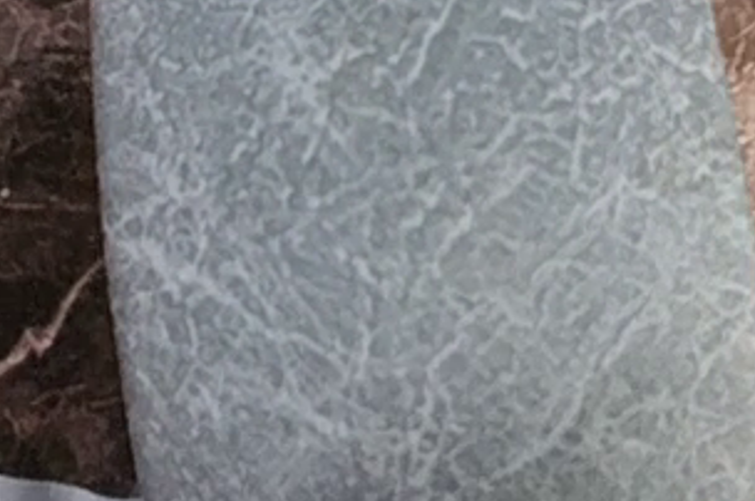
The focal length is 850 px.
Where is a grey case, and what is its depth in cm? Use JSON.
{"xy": [453, 385], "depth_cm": 7.2}
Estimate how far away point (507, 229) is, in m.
0.076
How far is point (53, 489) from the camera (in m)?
0.128
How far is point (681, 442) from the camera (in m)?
0.074
